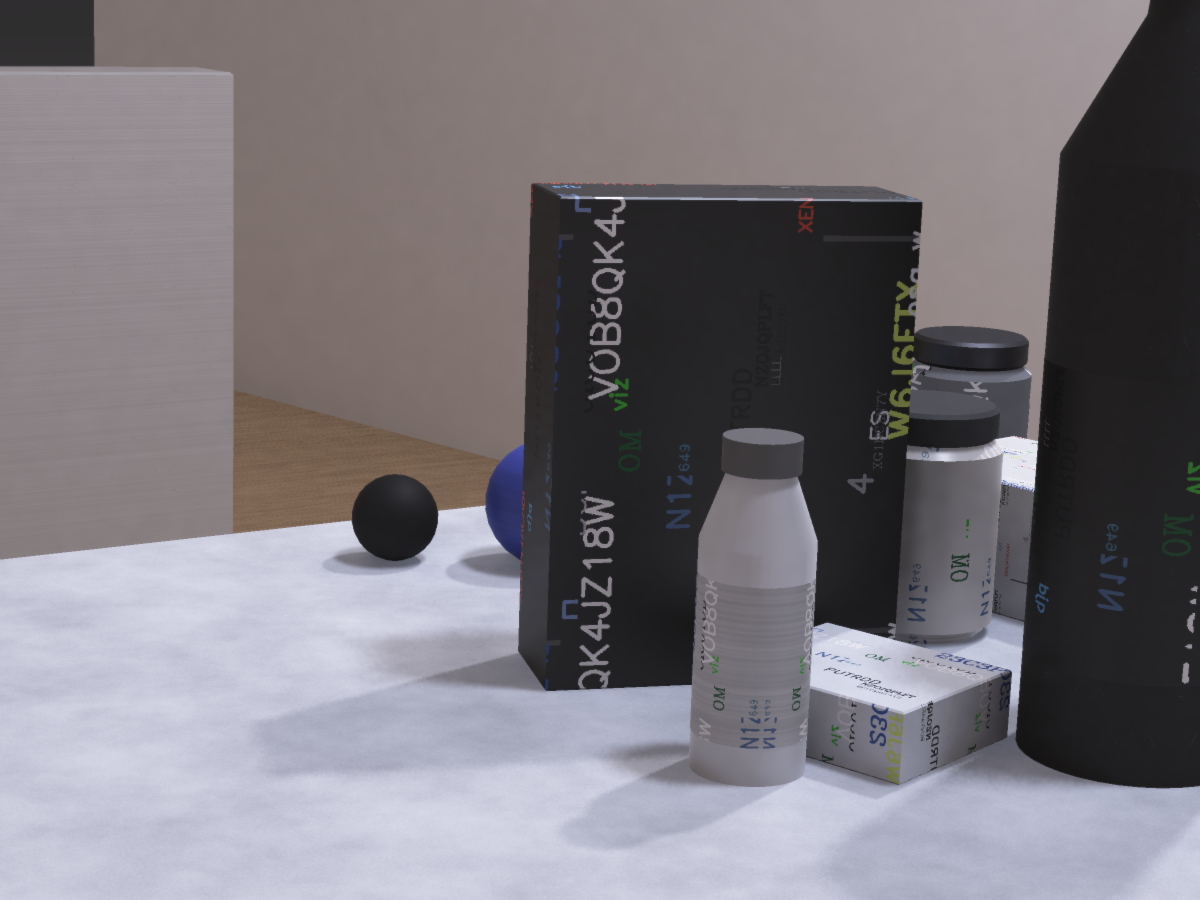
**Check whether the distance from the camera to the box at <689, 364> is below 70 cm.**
no

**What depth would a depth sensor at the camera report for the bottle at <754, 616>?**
84.2 cm

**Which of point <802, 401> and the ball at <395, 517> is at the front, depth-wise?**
point <802, 401>

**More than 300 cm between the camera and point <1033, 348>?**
yes

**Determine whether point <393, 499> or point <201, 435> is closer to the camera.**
point <393, 499>

